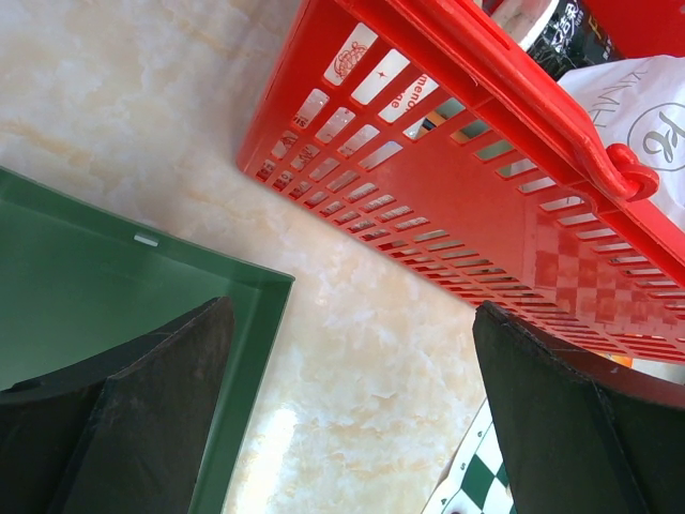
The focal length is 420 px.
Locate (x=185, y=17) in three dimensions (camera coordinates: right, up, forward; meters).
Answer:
(-0.131, 0.194, 0.334)

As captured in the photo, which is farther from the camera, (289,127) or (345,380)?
(345,380)

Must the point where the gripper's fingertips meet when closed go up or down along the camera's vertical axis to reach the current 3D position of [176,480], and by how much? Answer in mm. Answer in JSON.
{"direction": "down", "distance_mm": 37}

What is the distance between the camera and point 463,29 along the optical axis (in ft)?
0.411

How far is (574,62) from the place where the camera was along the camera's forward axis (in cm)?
32.8

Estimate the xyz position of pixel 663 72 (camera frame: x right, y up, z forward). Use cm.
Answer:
(18.2, 10.7, 23.9)

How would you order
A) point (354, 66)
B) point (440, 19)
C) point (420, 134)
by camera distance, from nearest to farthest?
point (440, 19) → point (354, 66) → point (420, 134)

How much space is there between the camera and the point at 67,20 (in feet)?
0.957

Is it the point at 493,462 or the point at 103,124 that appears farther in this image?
the point at 493,462

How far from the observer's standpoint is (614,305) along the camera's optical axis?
0.290 metres

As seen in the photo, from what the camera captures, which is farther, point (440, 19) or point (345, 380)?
point (345, 380)

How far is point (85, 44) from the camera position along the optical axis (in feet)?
0.966

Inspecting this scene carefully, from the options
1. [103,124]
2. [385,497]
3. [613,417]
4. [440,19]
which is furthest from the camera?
[385,497]

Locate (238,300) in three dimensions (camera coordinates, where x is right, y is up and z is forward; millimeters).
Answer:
(-83, -32, 315)

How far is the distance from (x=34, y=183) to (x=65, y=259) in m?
0.067

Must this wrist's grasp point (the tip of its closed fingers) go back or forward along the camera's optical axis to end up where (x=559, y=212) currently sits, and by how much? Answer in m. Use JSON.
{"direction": "forward", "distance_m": 0.060}

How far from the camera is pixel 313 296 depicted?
13.78 inches

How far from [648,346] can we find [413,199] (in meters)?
0.247

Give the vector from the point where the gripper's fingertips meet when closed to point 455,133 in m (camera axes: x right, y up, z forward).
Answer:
(0.049, 0.077, 0.045)

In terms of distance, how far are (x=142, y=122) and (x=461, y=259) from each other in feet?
0.851

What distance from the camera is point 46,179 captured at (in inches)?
10.64

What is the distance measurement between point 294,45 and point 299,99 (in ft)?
0.114

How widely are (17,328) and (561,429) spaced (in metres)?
0.294

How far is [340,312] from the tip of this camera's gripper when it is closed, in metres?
0.213

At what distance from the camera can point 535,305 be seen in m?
0.351

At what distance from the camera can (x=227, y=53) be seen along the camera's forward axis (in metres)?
0.347

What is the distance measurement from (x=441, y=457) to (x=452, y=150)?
1.006 ft
